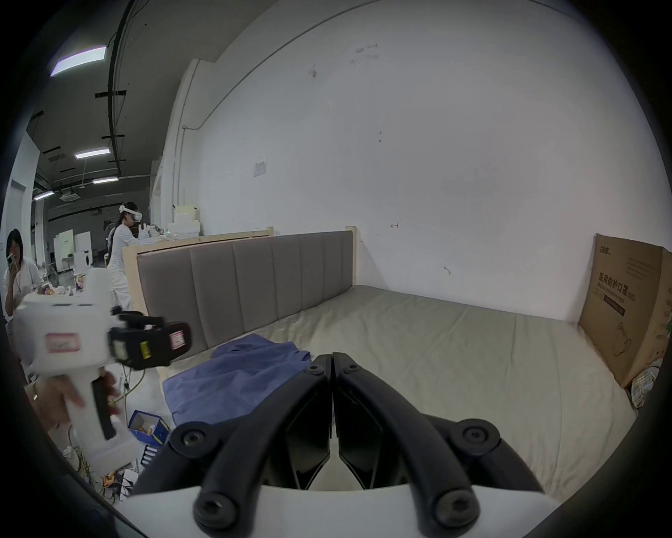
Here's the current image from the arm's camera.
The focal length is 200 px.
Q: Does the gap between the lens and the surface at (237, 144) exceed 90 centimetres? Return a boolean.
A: true
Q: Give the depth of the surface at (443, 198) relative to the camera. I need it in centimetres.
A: approximately 92.3 centimetres
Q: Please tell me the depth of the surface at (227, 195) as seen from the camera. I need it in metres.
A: approximately 2.291 metres
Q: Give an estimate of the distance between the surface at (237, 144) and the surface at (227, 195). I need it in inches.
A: approximately 27.4 inches
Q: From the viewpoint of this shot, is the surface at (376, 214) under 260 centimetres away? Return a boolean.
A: true
